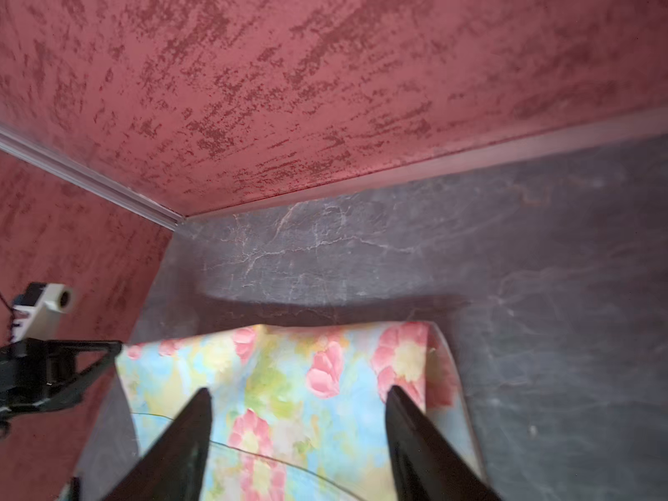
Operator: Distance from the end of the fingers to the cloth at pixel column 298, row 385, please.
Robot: 12.0 centimeters
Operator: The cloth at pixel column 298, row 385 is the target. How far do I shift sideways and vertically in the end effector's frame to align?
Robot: right: 0.1 centimeters, down: 9.0 centimeters
